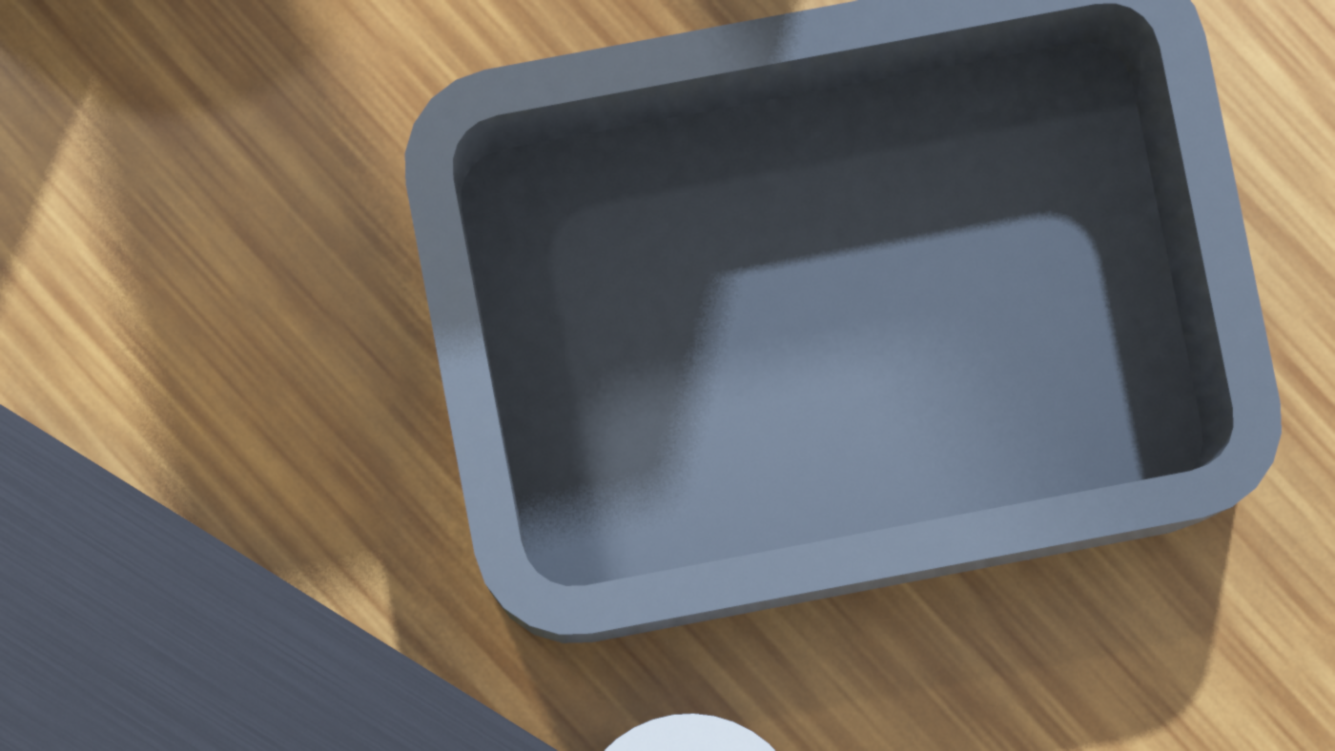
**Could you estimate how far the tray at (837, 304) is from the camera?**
~0.692m

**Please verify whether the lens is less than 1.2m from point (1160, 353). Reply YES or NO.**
YES

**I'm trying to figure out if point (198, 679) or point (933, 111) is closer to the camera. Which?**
Point (198, 679)

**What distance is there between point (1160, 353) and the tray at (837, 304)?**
~0.050m

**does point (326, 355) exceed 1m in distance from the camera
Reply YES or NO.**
NO

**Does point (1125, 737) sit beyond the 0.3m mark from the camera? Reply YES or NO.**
YES

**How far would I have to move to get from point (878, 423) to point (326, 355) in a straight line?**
~0.086m

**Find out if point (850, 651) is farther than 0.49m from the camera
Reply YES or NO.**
YES

